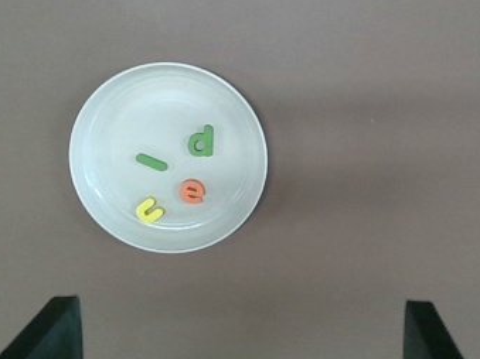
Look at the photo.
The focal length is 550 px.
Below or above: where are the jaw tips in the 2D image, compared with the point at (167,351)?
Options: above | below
above
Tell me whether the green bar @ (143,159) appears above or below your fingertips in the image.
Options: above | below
above
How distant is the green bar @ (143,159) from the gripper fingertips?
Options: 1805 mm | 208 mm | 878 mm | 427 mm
427 mm
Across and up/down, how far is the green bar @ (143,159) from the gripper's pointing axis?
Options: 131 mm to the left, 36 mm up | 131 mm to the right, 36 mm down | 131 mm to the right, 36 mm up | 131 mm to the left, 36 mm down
131 mm to the left, 36 mm down
